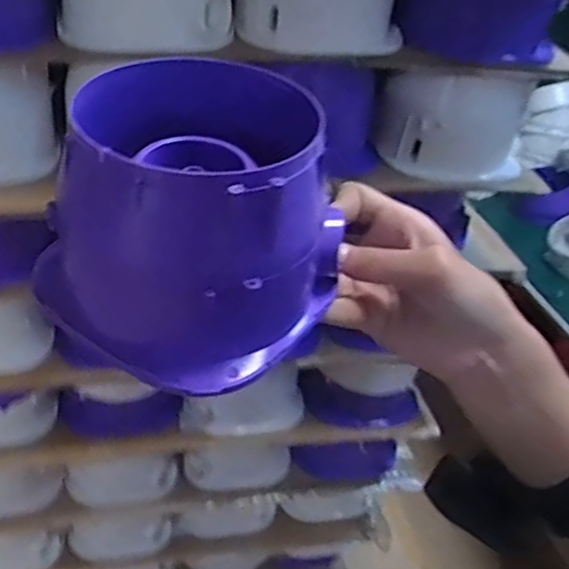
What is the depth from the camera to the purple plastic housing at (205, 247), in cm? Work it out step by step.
Edges: (190, 57), (192, 396)
Real span across the view ~ 15.8 cm
Span in pixels = sqrt((192 - 190)**2 + (396 - 57)**2) = 339 px
Focal length ~ 680 px
Distance from the camera = focal length * real span / span in pixels = 680 * 15.8 / 339 = 31.7 cm
